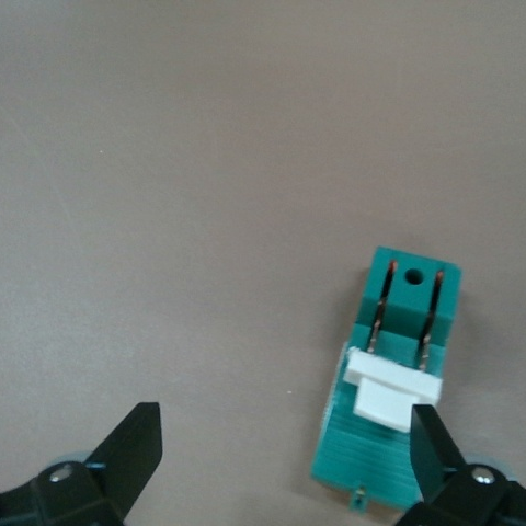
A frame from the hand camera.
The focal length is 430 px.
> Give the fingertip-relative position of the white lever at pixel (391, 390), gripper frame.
Right by 42 millimeters / up by 13 millimeters / forward by 6 millimeters
